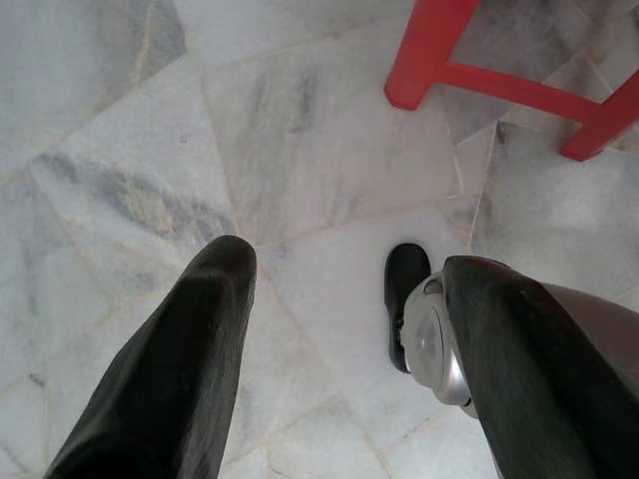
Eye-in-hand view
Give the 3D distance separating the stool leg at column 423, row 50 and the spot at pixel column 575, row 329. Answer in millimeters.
about 515 mm
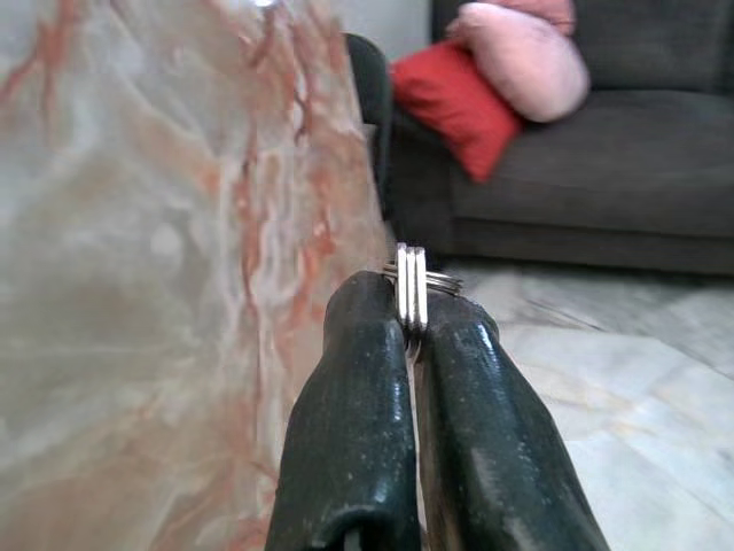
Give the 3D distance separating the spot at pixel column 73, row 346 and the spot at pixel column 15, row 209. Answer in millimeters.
about 66 mm
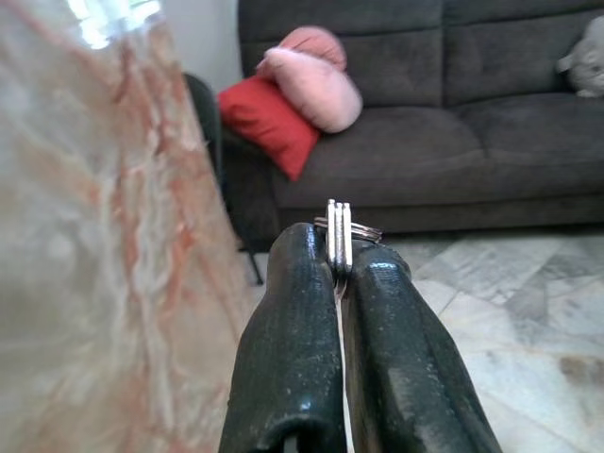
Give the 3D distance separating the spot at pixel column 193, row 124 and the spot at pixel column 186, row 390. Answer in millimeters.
about 378 mm
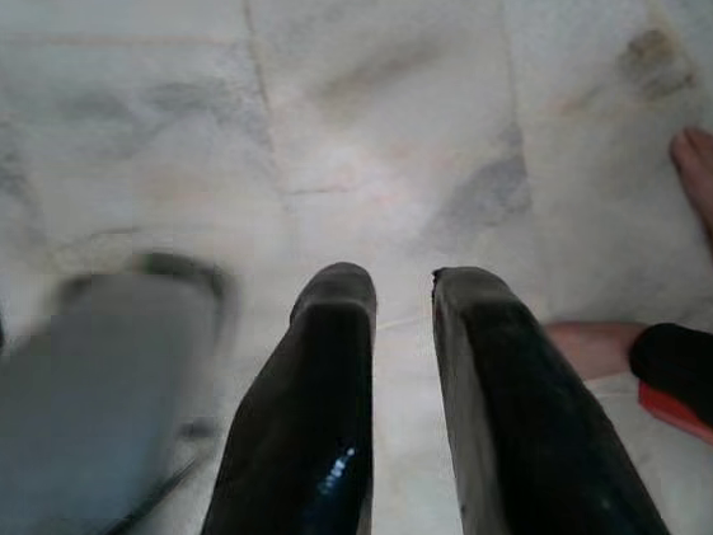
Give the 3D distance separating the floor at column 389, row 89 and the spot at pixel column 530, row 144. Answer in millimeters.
about 200 mm
